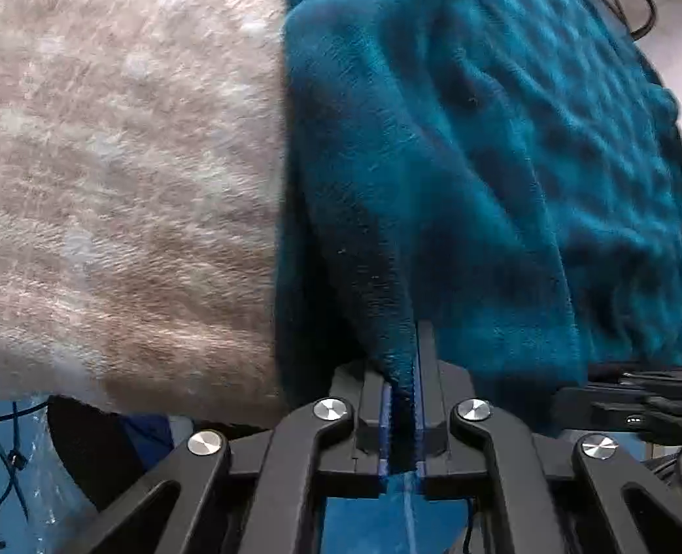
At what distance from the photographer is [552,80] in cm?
26.6

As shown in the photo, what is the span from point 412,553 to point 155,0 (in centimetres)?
54.6

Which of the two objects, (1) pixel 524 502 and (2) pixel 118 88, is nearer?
(1) pixel 524 502

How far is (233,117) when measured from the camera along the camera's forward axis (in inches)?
6.07

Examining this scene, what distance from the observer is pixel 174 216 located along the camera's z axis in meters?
0.146

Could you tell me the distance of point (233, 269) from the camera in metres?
0.152

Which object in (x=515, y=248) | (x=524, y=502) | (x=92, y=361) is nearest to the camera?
(x=524, y=502)

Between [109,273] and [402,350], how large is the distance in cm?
11.3

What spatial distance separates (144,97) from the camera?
0.143 m

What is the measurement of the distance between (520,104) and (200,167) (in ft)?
0.680

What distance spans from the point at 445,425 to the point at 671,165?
0.562 m

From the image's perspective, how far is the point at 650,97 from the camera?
0.401 meters

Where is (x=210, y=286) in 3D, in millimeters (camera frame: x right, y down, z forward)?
(-51, 5, 149)

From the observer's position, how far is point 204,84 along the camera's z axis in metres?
0.152

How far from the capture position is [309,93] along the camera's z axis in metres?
0.145

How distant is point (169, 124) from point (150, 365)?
9.6 centimetres

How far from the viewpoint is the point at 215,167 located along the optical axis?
0.152 metres

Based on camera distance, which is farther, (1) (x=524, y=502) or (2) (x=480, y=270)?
(2) (x=480, y=270)

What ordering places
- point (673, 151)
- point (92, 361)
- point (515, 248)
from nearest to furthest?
point (92, 361), point (515, 248), point (673, 151)

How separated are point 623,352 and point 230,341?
0.938 ft

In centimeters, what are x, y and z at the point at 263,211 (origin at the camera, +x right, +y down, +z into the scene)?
(-3.1, -2.5, 15.5)

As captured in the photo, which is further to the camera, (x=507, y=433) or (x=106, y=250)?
(x=106, y=250)

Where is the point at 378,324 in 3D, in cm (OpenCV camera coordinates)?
(1.2, 1.5, 12.7)
